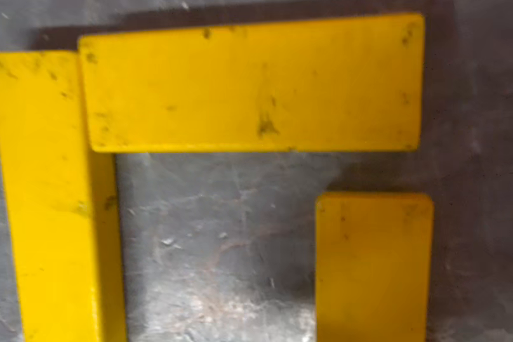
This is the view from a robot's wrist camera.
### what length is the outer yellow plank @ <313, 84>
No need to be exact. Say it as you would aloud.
Nine centimetres.

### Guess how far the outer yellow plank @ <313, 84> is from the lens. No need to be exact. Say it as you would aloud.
Eleven centimetres.

